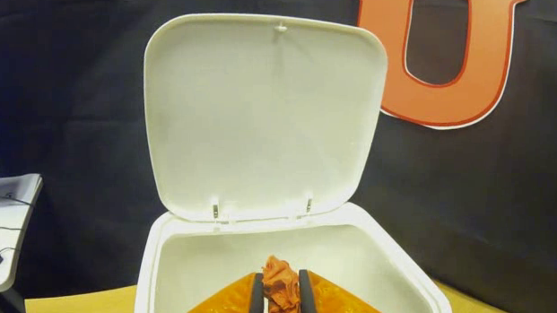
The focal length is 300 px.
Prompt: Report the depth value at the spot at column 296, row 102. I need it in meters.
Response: Around 0.221 meters.

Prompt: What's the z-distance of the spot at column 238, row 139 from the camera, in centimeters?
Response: Around 22.5 centimeters.

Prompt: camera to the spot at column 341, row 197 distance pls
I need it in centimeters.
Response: Around 28.8 centimeters.

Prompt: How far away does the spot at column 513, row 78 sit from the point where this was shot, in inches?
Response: Around 11.7 inches.

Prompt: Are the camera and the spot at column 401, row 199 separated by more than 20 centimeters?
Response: Yes.

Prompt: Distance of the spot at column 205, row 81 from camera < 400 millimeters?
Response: Yes.

